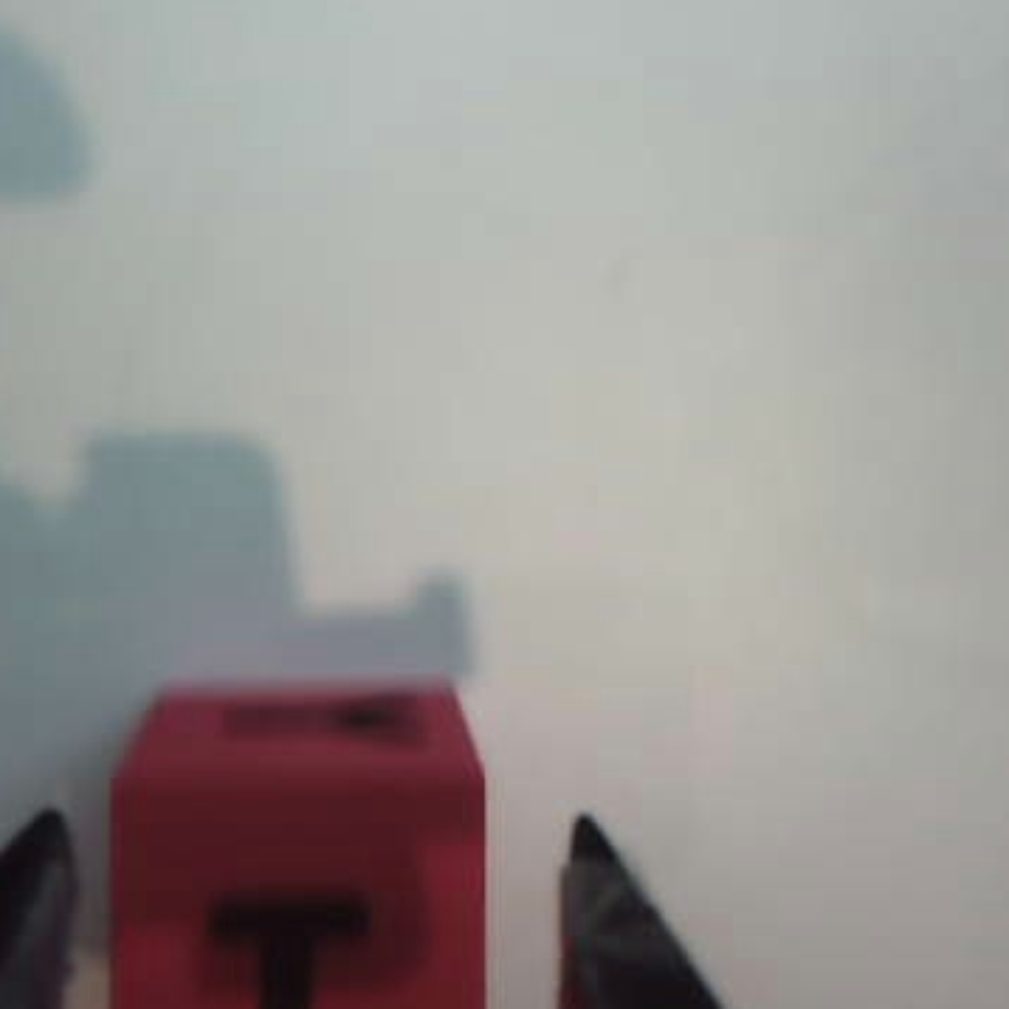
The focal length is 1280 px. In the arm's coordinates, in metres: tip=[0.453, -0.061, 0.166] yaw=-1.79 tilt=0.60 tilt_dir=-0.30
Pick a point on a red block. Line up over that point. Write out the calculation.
Red block: at (294, 827)
Going straight down, the gripper lands at: (343, 639)
Error right in the image ≈ -0.005 m
Error up in the image ≈ -0.019 m
Image right, in the arm's axes = (cos(yaw), sin(yaw)) = (cos(-1.79), sin(-1.79)) = (-0.217, -0.976)
Image up, in the arm's axes = (-sin(yaw), cos(yaw)) = (0.976, -0.217)
Move = error right * image right + error up * image up = -0.005 * (-0.217, -0.976) + (-0.019) * (0.976, -0.217) = (-0.017, 0.009) m
New position = tip + move = (0.453, -0.061) + (-0.017, 0.009) = (0.436, -0.052) m
Length of the move = sqrt((-0.017)^2 + 0.009^2) = 0.019 m
Lined up before moving (within 0.02 m)? 0.019 < 0.02, so yes
